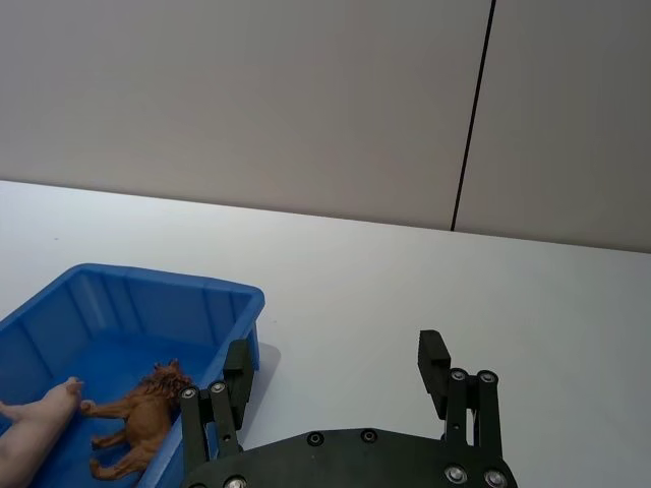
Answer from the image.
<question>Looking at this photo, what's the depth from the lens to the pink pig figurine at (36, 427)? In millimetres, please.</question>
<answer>~257 mm</answer>
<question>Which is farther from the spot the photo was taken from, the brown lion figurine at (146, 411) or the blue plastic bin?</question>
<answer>the blue plastic bin</answer>
